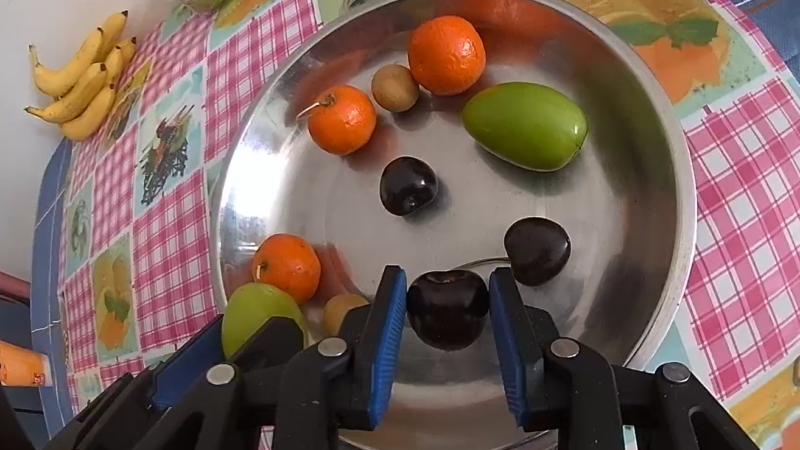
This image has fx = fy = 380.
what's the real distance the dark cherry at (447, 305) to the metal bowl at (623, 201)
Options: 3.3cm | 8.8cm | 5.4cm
8.8cm
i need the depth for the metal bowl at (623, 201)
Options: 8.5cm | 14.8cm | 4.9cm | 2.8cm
14.8cm
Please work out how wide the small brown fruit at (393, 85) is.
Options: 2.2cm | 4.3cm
2.2cm
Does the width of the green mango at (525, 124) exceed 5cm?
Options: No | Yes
No
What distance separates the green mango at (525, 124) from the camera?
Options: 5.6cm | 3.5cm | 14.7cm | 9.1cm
14.7cm
